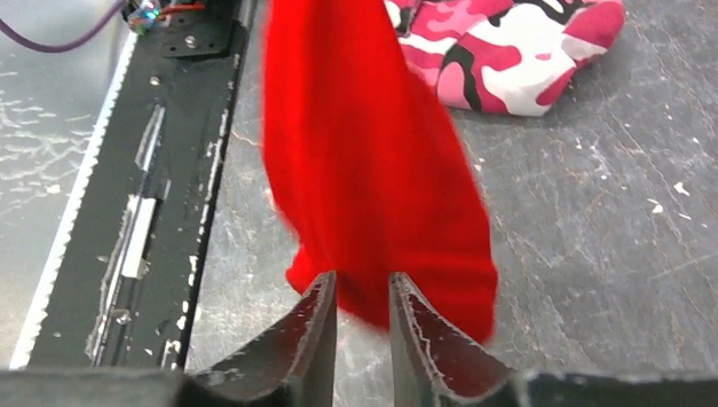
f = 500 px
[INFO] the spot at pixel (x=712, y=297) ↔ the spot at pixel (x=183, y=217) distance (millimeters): 381
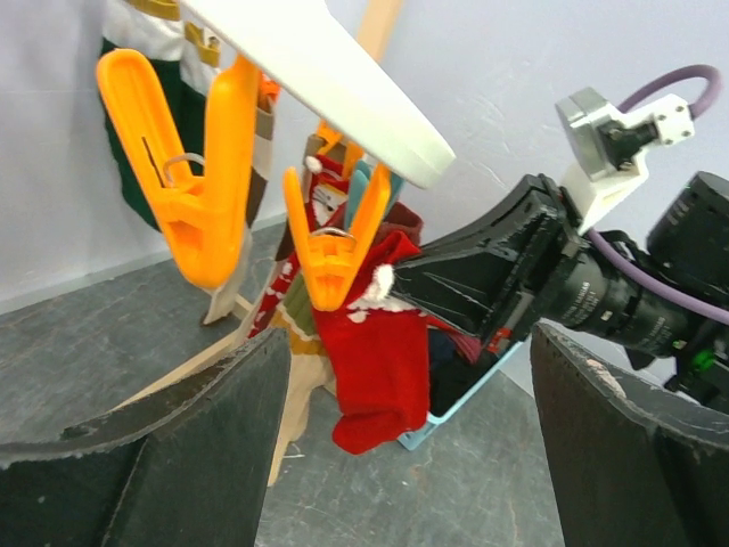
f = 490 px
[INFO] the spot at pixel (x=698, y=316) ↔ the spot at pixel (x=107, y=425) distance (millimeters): 322
